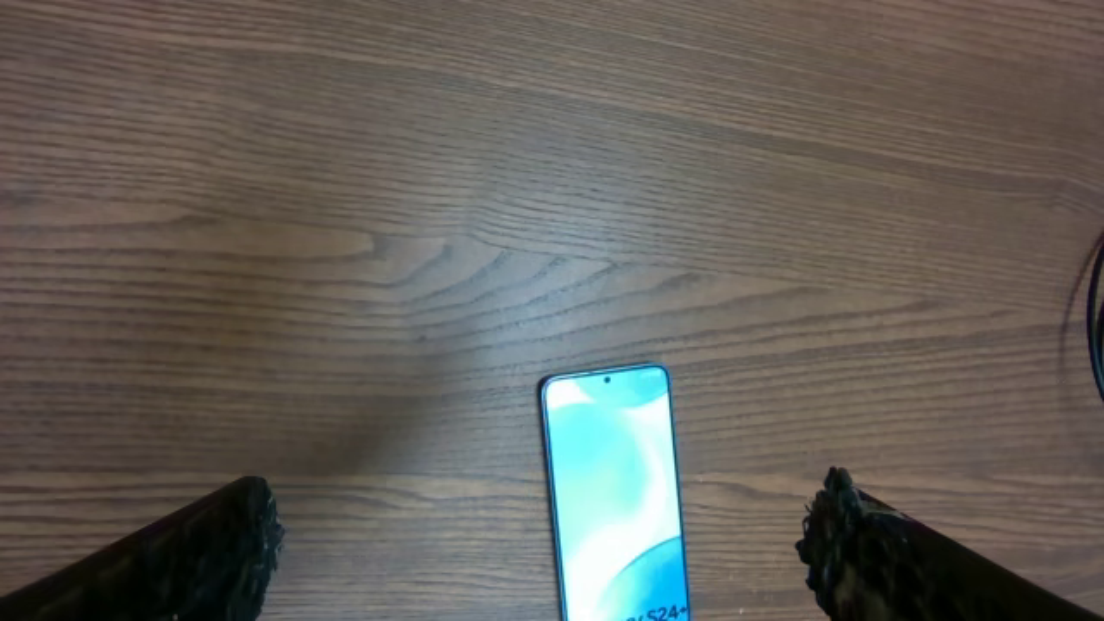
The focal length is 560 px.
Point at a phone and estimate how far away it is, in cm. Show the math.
Pixel: (608, 411)
Edge pixels: (553, 502), (678, 491)
Size in pixels = sqrt((678 - 553)^2 + (502 - 491)^2) = 125 px
True size ≈ 7.3 cm
Depth = focal length * true size / size in pixels = 560 * 7.3 / 125 = 32.7 cm
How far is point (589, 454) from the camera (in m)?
0.307
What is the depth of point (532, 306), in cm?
30.8
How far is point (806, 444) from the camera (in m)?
0.355
